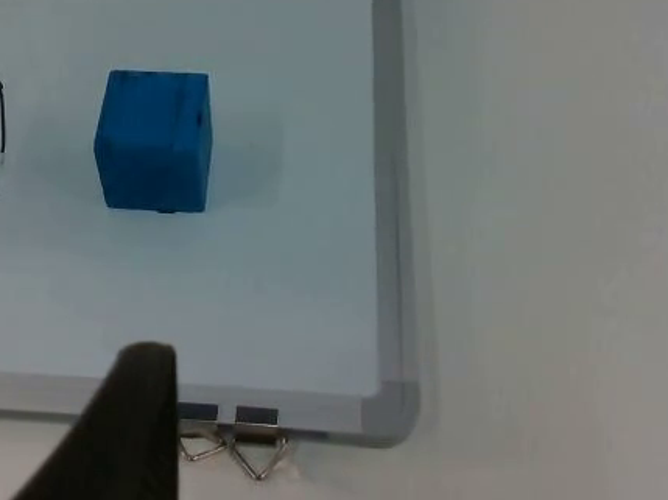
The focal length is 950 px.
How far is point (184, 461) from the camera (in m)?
0.394
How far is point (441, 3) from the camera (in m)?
0.567
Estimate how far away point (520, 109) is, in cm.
51.0
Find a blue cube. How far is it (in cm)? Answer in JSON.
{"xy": [154, 142], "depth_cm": 43.2}
